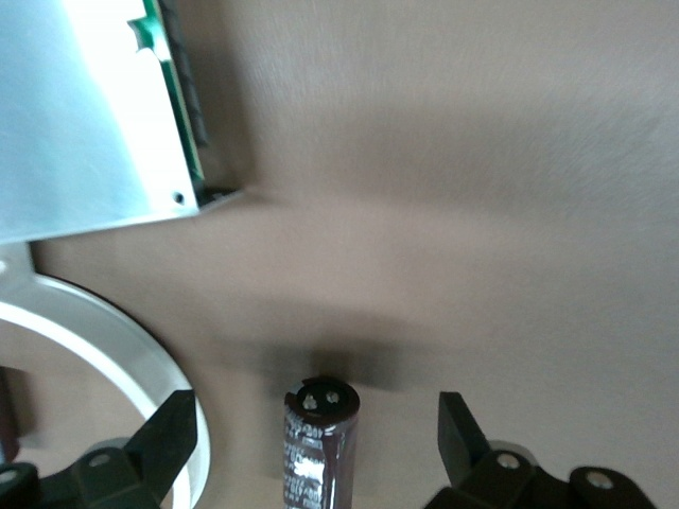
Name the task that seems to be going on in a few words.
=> Picking up a capacitor
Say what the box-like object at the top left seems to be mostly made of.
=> It seems to be mostly made of shiny, silvery metal.
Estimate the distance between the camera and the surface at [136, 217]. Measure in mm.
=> 121 mm
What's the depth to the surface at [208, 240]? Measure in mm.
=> 163 mm
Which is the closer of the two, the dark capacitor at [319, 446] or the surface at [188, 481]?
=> The dark capacitor at [319, 446]
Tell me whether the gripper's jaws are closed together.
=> No, the jaws are wide apart.
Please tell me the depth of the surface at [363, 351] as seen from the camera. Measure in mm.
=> 171 mm
